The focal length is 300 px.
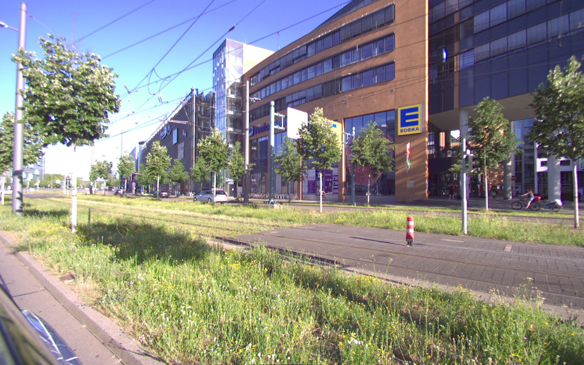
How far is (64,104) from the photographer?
310 inches

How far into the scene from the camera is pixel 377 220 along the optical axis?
542 inches

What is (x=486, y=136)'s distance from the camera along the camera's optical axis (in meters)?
22.4

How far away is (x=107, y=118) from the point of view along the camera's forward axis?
9553 mm

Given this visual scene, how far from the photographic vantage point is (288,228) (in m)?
12.6

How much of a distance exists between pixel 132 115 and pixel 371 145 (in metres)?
19.7

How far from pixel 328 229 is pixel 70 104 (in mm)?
9454

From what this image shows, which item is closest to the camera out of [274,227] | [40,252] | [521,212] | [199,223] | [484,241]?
[40,252]

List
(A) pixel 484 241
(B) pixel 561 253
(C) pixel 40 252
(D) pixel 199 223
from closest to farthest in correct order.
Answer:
(C) pixel 40 252 → (B) pixel 561 253 → (A) pixel 484 241 → (D) pixel 199 223

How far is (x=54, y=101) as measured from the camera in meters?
7.93

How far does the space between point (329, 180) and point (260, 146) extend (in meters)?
21.9

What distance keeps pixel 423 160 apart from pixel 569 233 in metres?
22.4

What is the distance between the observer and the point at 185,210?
73.7 ft

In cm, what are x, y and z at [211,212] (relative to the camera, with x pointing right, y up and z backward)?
(-521, -208, -2080)

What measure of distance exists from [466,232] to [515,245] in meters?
1.98

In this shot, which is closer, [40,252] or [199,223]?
[40,252]

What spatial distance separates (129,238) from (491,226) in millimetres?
12395

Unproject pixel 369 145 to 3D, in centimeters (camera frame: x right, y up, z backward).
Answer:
(770, 329, -2848)

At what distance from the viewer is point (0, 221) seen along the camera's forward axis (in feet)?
39.8

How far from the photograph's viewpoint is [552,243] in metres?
9.28

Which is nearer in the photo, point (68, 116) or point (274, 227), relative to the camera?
point (68, 116)

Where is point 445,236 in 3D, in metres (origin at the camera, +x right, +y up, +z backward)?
(5.50, -1.87, -10.56)
